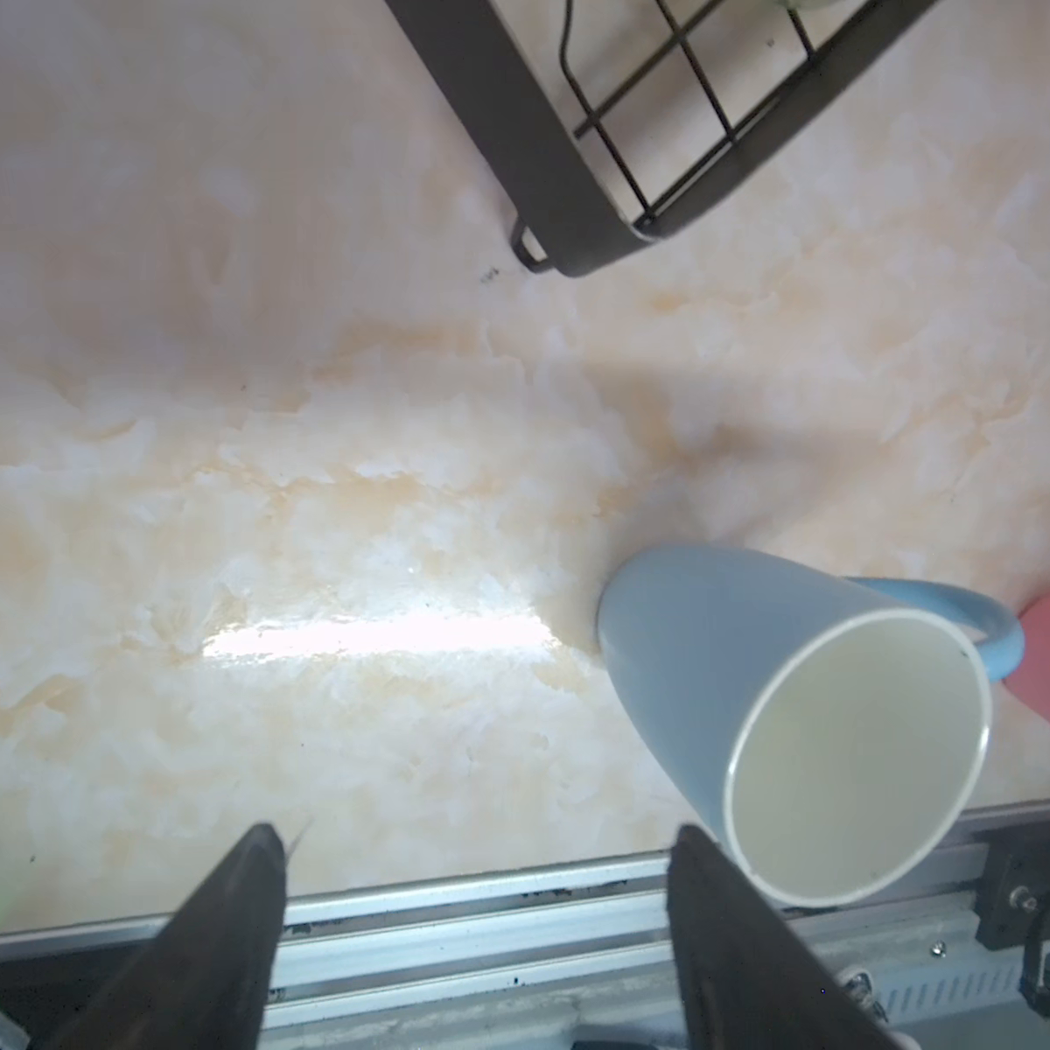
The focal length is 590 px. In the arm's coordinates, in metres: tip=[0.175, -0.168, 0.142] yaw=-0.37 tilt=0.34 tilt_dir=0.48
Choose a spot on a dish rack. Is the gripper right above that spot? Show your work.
Dish rack: pixel (571, 234)
Where the gripper would land: (383, 588)
Error right in the picture ≈ 0.051 m
Error up in the picture ≈ 0.109 m
Picture right, in the arm's axes = (cos(yaw), sin(yaw)) = (cos(-0.37), sin(-0.37)) = (0.932, -0.362)
Picture up, in the arm's axes = (-sin(yaw), cos(yaw)) = (0.362, 0.932)
Move = error right · picture right + error up · picture up = 0.051 · (0.932, -0.362) + 0.109 · (0.362, 0.932) = (0.087, 0.083) m
Goal = tip + move = (0.175, -0.168) + (0.087, 0.083) = (0.262, -0.085) m
Distance to move = √(0.087² + 0.083²) = 0.120 m
Lined up (within 0.02 m)? 0.120 ≥ 0.02, so no
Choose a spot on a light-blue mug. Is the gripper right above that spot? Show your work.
Light-blue mug: pixel (734, 618)
Where the gripper would land: (383, 588)
Error right in the picture ≈ 0.093 m
Error up in the picture ≈ 0.010 m (as if seen from straight overhead; perspective puts the point's pixel below the landing spot)
Picture right, in the arm's axes = (cos(yaw), sin(yaw)) = (cos(-0.37), sin(-0.37)) = (0.932, -0.362)
Picture up, in the arm's axes = (-sin(yaw), cos(yaw)) = (0.362, 0.932)
Move = error right · picture right + error up · picture up = 0.093 · (0.932, -0.362) + 0.010 · (0.362, 0.932) = (0.090, -0.024) m
Goal = tip + move = (0.175, -0.168) + (0.090, -0.024) = (0.265, -0.192) m
Distance to move = √(0.090² + (-0.024)²) = 0.093 m
Lined up (within 0.02 m)? 0.093 ≥ 0.02, so no
